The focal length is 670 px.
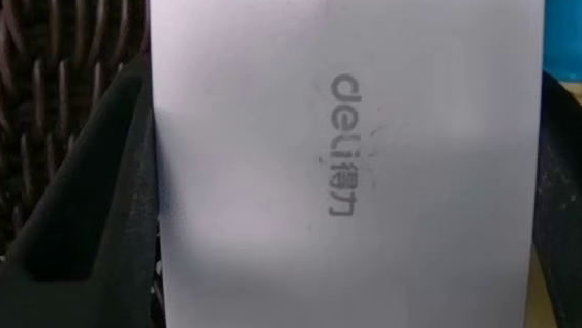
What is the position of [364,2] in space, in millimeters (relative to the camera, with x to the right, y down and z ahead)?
(12, -25, 103)

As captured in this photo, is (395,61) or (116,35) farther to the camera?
(116,35)

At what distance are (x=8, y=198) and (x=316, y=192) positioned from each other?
0.283ft

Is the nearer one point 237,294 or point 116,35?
point 237,294

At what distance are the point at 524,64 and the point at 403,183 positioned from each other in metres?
0.027

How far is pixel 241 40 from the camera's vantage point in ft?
0.349

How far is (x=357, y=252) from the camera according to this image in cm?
11.5

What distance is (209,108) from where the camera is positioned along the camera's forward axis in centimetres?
11.0

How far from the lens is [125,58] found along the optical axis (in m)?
0.161

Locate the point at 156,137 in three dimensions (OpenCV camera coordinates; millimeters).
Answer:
(-23, -5, 113)

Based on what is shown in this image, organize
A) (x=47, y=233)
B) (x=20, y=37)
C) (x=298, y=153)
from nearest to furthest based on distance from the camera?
(x=47, y=233) → (x=298, y=153) → (x=20, y=37)

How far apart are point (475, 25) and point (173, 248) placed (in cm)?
6.3

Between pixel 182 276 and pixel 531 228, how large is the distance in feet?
0.198

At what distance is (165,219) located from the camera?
4.61 inches

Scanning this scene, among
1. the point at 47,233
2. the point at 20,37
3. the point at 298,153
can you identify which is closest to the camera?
the point at 47,233

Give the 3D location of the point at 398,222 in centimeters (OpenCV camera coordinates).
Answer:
(1.8, 1.0, 11.3)

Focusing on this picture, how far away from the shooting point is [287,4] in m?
0.104

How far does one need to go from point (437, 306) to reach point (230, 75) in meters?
0.053

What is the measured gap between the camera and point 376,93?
107 millimetres

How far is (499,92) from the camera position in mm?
106

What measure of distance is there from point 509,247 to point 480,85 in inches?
1.11

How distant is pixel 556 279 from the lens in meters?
0.107

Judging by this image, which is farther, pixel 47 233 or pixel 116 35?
pixel 116 35
